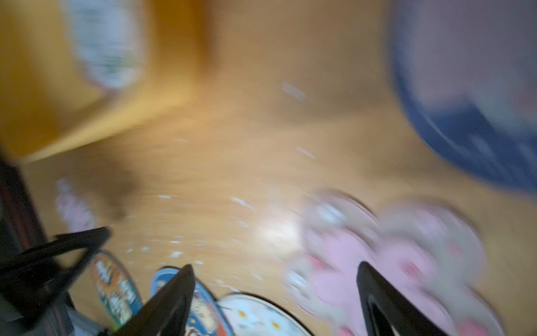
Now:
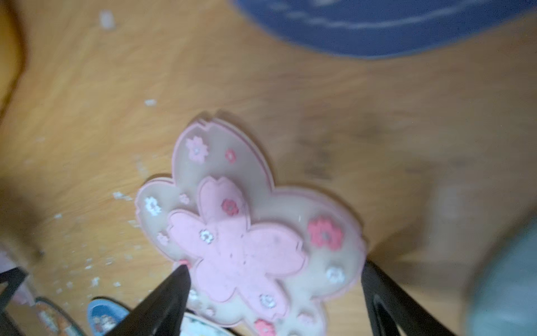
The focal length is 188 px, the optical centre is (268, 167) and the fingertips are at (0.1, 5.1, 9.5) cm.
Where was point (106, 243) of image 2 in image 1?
[205, 230]
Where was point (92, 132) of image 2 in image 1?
[237, 152]
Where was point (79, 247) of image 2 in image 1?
[174, 225]
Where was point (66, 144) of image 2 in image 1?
[206, 151]
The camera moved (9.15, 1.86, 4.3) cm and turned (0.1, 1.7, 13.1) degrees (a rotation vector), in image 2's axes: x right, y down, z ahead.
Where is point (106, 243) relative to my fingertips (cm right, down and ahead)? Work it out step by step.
Match in image 1: (205, 230)
Lens distortion: small
Without the rotation = (205, 230) rotated by (-0.1, -1.7, -13.1) degrees = (215, 244)
Shift in x = 215 - 106 = 109 px
Pixels from centre = 215 - 268 = -53 px
Depth = (focal length · move right - pixels from centre · move ahead) / shift = (188 · 9.15 - (-53) · 4.3) / 109 = (1720.2 - (-227.9)) / 109 = 1948.1 / 109 = 17.9 cm
Right of the camera ≈ -15.5 cm
Down from the camera ≈ 6.8 cm
From the fingertips = (right, down, depth) - fingertips = (-15.5, 6.8, 17.9) - (0.1, 5.1, 9.5) = (-15.6, 1.7, 8.4) cm
Between the fingers? no
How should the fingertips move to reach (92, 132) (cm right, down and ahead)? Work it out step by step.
Match in image 1: (237, 152)
Lens distortion: small
Without the rotation = (237, 152) rotated by (-0.1, -1.7, -13.1) degrees = (229, 160)
Shift in x = 229 - 92 = 137 px
Pixels from centre = 229 - 268 = -39 px
Depth = (focal length · move right - pixels from centre · move ahead) / shift = (188 · 9.15 - (-39) · 4.3) / 137 = (1720.2 - (-167.7)) / 137 = 1887.9 / 137 = 13.8 cm
Right of the camera ≈ -13.0 cm
Down from the camera ≈ -2.4 cm
From the fingertips = (right, down, depth) - fingertips = (-13.0, -2.4, 13.8) - (0.1, 5.1, 9.5) = (-13.1, -7.5, 4.3) cm
Between the fingers? no
